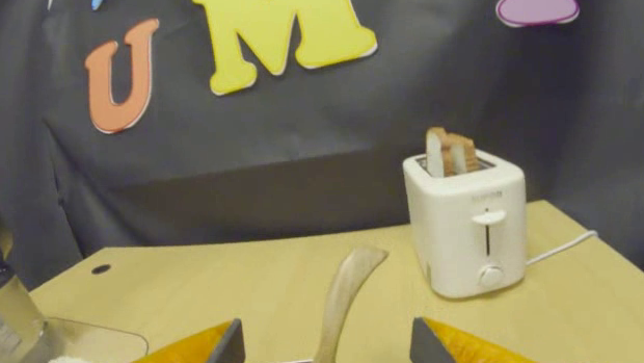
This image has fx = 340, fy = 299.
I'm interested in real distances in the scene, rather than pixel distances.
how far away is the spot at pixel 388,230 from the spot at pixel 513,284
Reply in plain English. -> The 3D distance between the spot at pixel 513,284 and the spot at pixel 388,230 comes to 29.1 cm.
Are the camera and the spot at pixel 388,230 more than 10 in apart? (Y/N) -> Y
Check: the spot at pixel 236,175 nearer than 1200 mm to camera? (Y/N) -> Y
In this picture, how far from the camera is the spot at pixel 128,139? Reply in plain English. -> From the lens, the spot at pixel 128,139 is about 78.6 cm away.
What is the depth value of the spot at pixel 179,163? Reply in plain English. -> The spot at pixel 179,163 appears at a camera distance of 73.6 cm.
